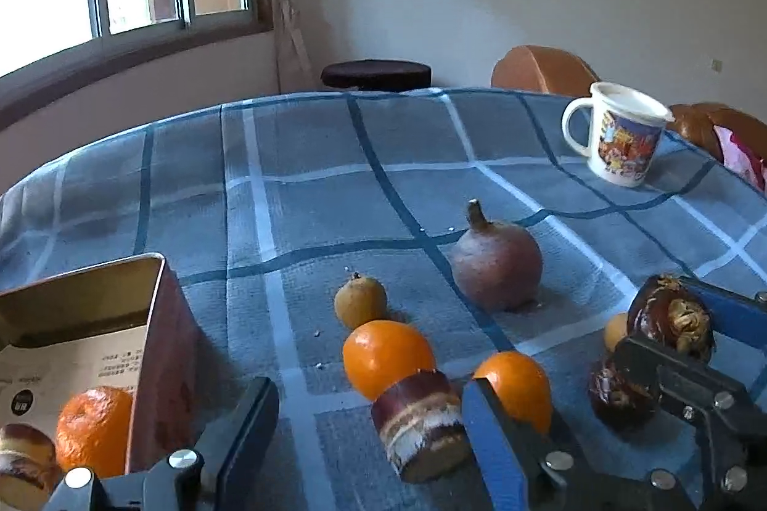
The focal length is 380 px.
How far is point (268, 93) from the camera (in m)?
2.021
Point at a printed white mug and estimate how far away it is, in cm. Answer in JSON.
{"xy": [620, 139], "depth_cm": 30.3}
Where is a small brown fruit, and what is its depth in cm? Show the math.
Pixel: (361, 301)
Edge pixels: (334, 308), (385, 290)
Apparent size = sqrt((385 - 334)^2 + (308 - 290)^2) = 54 px
True size: about 2.6 cm
Distance from the camera = focal length * true size / apparent size = 380 * 2.6 / 54 = 18.3 cm
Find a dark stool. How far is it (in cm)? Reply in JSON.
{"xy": [377, 74], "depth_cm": 176.5}
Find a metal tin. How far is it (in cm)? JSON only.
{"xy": [74, 293], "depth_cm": 16.5}
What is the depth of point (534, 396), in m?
0.127
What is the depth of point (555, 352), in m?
0.175
